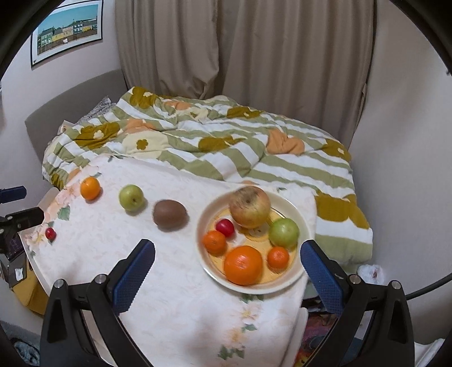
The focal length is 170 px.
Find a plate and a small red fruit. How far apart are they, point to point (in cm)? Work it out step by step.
Plate: pixel (281, 205), depth ≈ 32.5 cm
Small red fruit: pixel (223, 226), depth ≈ 28.2 cm
Difference in the image plane ≈ 11.6 cm
Depth difference = 32.5 − 28.2 = 4.3 cm
Total distance = √(difference in the image plane² + depth difference²) = √(11.6² + 4.3²) = 12.4 cm
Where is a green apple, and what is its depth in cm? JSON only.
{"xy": [130, 194], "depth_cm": 30.1}
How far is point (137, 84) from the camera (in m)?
1.305
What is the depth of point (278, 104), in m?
1.209
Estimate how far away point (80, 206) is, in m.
0.322
